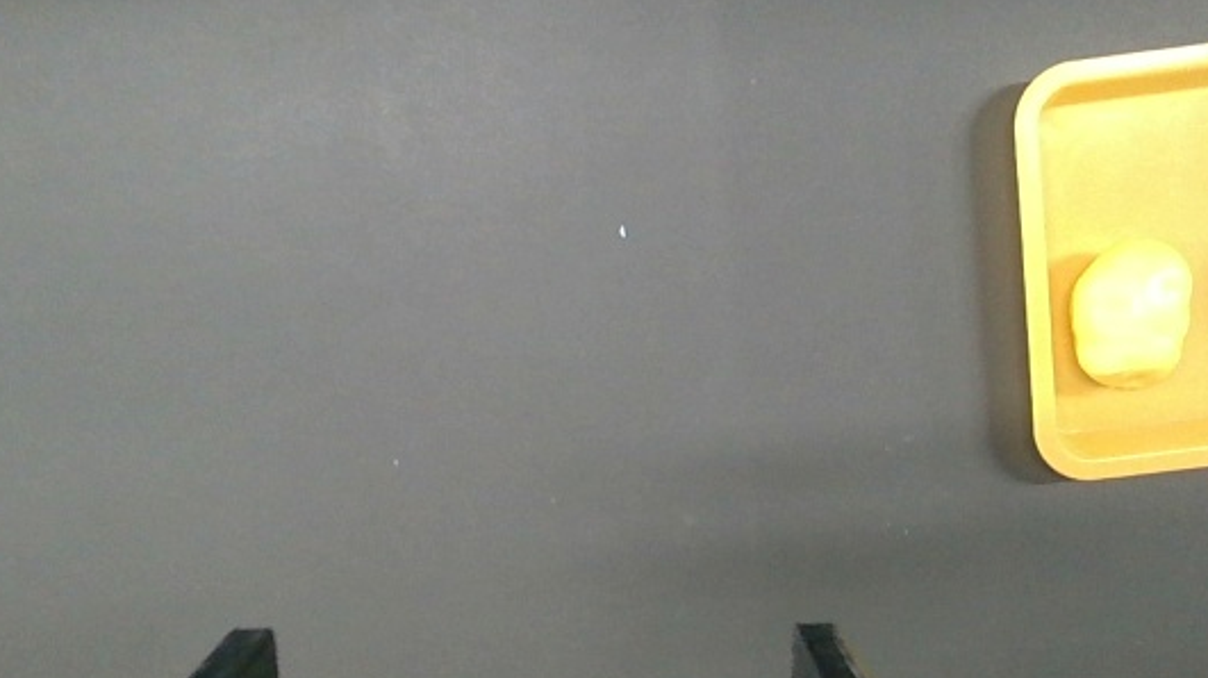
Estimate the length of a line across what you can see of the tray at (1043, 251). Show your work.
Actual size: about 26.2 cm
Edge pixels: (1160, 51), (1188, 467)
Apparent size = sqrt((1188 - 1160)^2 + (467 - 51)^2) = 417 px
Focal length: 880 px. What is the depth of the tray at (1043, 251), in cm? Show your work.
Depth = focal length * actual size / apparent size = 880 * 26.2 / 417 = 55.3 cm
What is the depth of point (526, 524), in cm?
60.8
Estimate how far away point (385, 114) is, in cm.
57.2
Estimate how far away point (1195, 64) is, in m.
0.536
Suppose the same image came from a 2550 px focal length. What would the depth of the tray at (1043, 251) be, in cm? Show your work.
Depth = focal length * actual size / apparent size = 2550 * 26.2 / 417 = 160.2 cm
